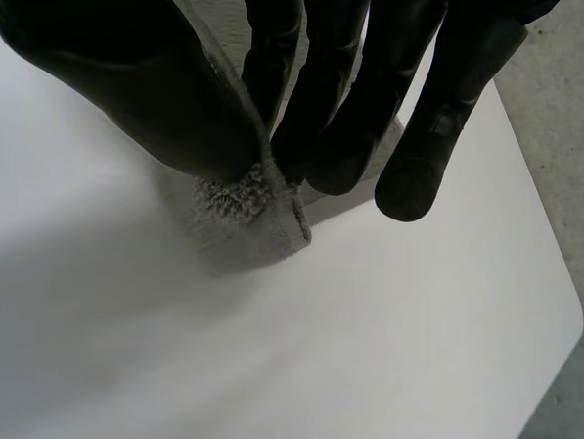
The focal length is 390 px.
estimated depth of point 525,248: 0.54 m
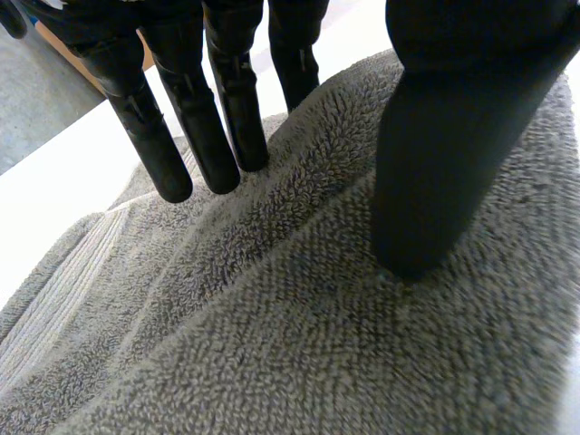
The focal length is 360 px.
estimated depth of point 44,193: 0.43 m
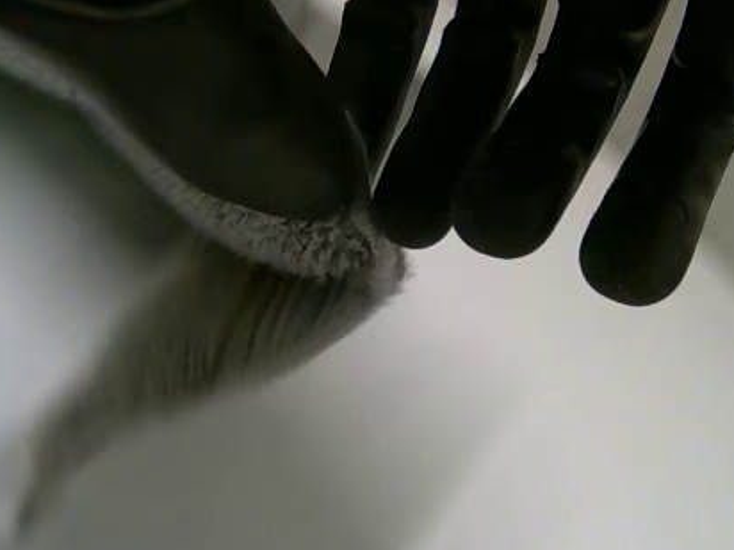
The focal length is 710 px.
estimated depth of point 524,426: 0.29 m
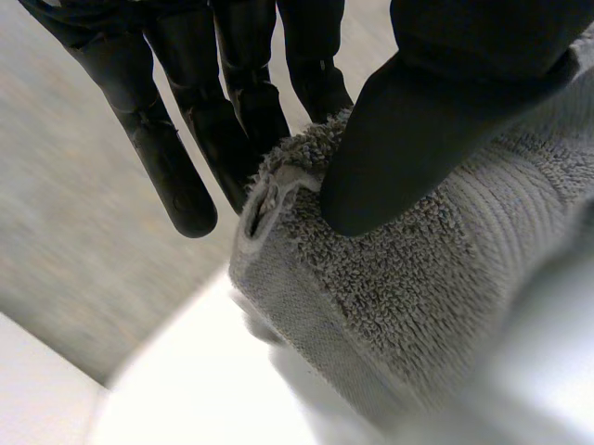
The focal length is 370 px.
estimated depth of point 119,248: 0.63 m
